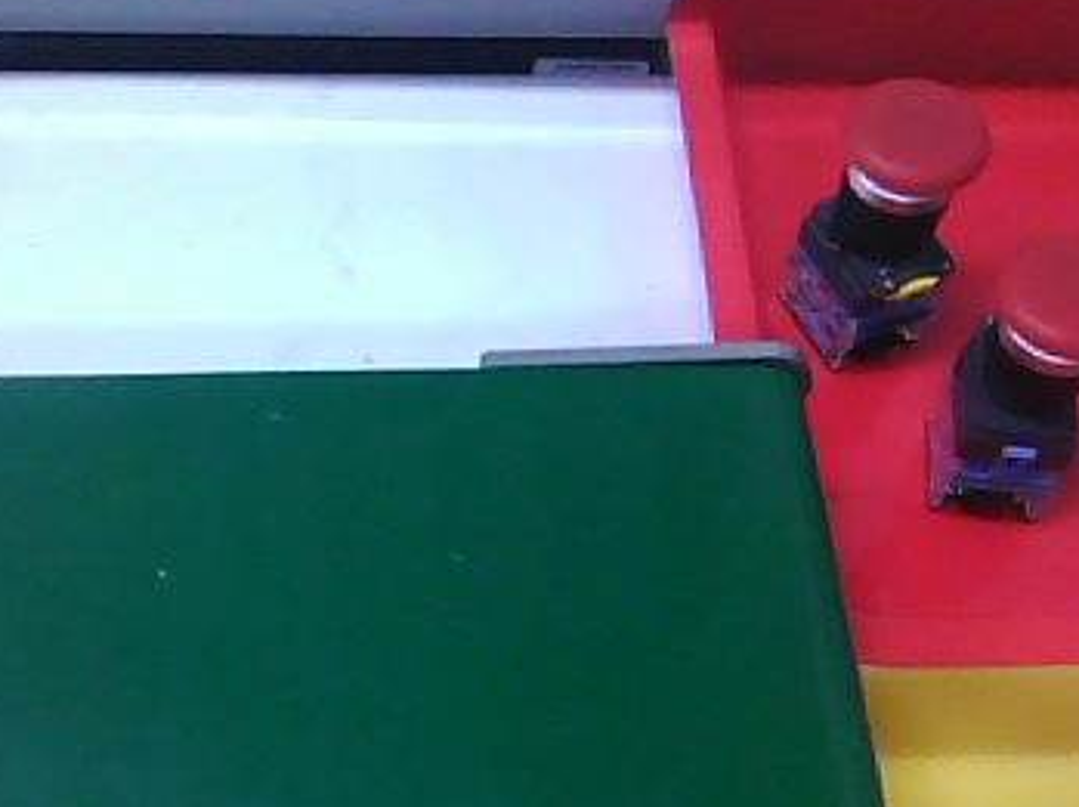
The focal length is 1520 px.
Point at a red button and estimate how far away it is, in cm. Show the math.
Pixel: (916, 134)
Endpoints: (852, 105), (979, 169)
Apparent span = sqrt((979 - 852)^2 + (169 - 105)^2) = 142 px
True span: about 3.7 cm
Depth = focal length * true span / apparent span = 1520 * 3.7 / 142 = 39.6 cm
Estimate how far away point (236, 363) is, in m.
0.447
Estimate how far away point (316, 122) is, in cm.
49.7
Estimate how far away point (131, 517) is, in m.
0.338
